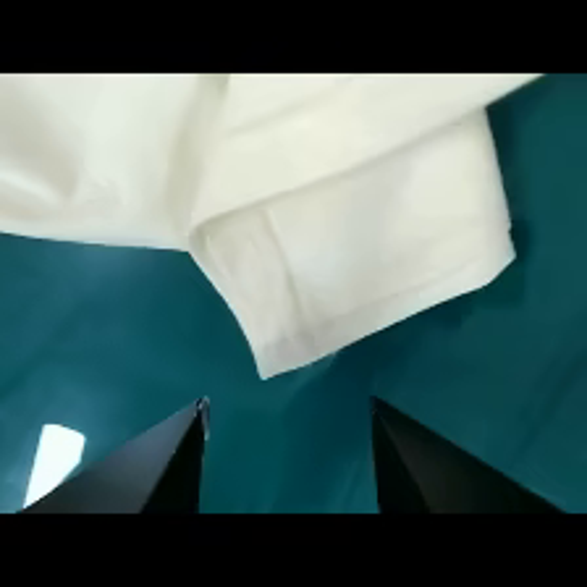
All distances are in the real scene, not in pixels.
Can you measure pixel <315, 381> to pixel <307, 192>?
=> That's roughly 6.8 cm.
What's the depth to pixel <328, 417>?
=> Around 21.5 cm.
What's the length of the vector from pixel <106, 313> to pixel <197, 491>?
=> About 8.8 cm apart.
